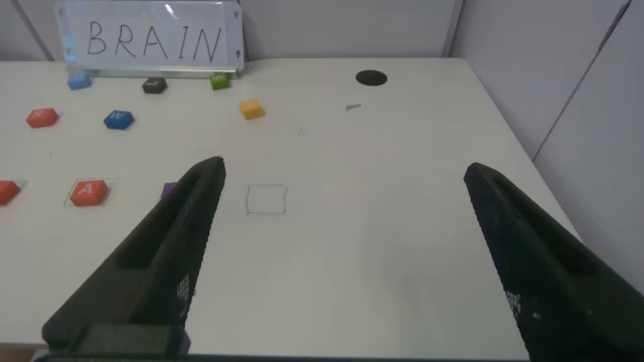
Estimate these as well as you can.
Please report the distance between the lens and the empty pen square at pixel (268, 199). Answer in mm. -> 409mm
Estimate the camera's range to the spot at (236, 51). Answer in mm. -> 599mm
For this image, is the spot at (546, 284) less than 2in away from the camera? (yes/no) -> No
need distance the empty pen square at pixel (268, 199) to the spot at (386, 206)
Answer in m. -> 0.147m
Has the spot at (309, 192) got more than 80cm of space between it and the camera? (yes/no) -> No
